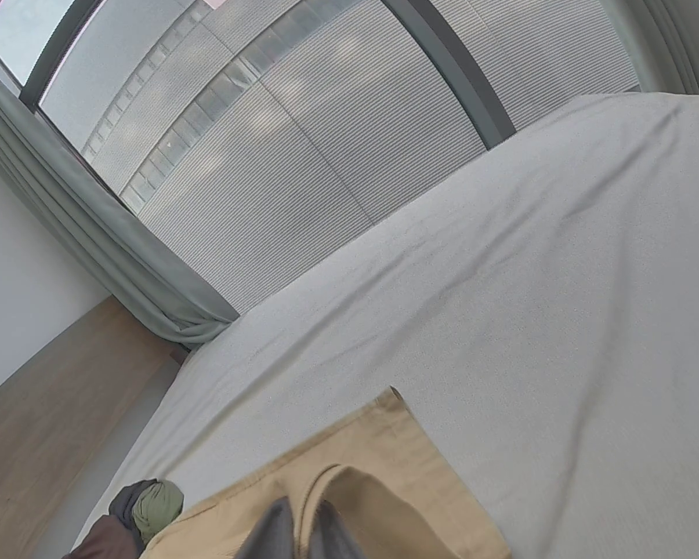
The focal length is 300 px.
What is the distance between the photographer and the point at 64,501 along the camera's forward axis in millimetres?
469

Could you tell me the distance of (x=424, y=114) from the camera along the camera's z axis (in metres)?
1.102

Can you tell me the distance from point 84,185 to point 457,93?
58.62 inches

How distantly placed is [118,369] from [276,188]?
96.0 cm

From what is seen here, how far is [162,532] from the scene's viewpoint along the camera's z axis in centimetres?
28.9

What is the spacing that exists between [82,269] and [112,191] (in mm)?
392

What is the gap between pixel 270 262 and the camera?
4.194ft

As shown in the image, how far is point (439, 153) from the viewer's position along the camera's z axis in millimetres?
1154

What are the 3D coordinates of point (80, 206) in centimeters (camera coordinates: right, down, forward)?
(-109.7, -36.7, 96.6)

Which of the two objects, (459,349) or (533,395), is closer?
(533,395)

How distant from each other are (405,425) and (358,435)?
57mm

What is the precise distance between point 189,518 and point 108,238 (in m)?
1.190

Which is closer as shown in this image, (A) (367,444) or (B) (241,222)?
(A) (367,444)

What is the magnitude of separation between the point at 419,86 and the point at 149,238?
3.969ft

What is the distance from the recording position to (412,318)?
1.481 ft

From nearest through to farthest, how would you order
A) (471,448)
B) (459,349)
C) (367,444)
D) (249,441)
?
(471,448), (367,444), (459,349), (249,441)

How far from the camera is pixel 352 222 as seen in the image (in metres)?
1.235

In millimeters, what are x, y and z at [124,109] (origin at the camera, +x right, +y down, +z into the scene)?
(-881, -761, 982)

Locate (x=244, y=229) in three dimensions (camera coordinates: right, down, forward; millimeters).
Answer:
(-433, -218, 1228)

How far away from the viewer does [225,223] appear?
1.215m

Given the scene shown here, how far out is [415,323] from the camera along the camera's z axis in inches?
17.04

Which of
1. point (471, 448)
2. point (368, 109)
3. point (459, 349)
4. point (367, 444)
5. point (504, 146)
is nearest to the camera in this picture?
point (471, 448)

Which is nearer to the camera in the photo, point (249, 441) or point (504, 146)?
point (249, 441)
